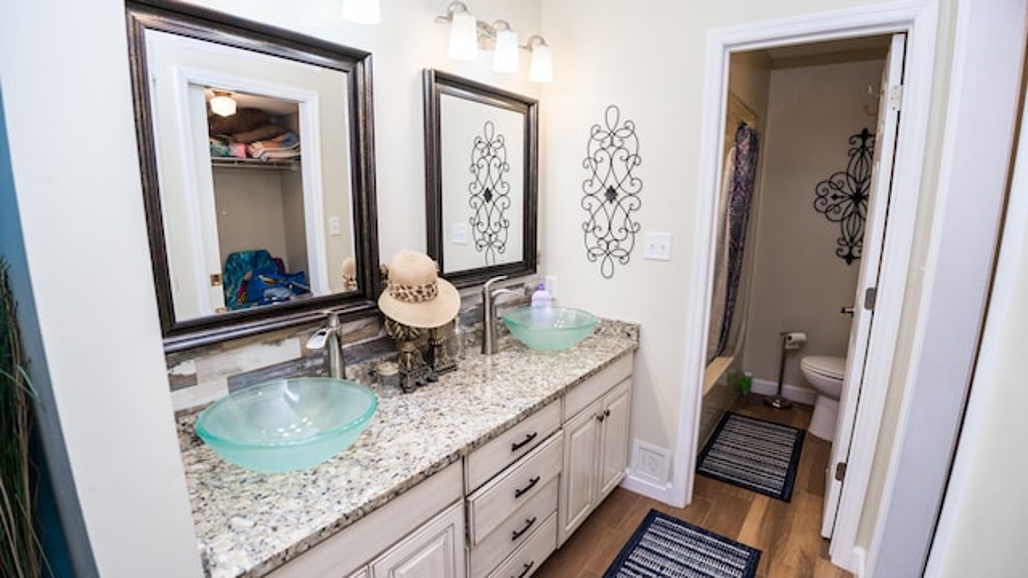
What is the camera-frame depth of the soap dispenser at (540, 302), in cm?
234.8
